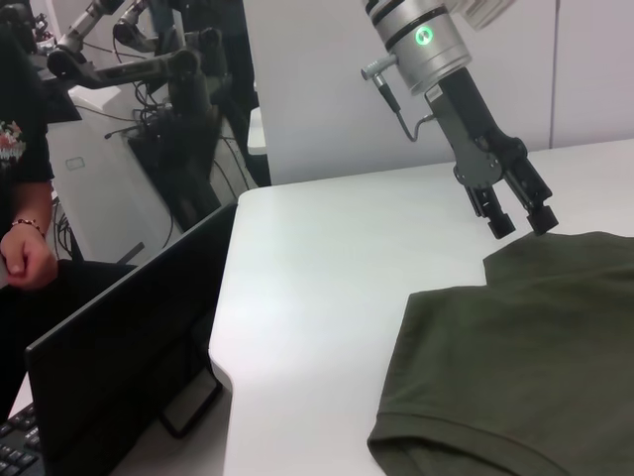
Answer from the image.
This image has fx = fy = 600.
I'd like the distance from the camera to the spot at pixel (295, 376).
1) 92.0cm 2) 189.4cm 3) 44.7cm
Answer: 3
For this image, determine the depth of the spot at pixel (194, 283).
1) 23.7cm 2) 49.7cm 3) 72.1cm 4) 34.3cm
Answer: 3
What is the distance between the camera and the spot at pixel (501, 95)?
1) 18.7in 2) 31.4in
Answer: 2
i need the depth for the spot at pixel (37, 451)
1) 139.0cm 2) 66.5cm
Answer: 2
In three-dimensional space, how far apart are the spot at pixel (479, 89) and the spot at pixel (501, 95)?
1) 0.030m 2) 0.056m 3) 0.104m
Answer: 1
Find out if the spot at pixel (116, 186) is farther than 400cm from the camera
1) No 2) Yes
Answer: 1
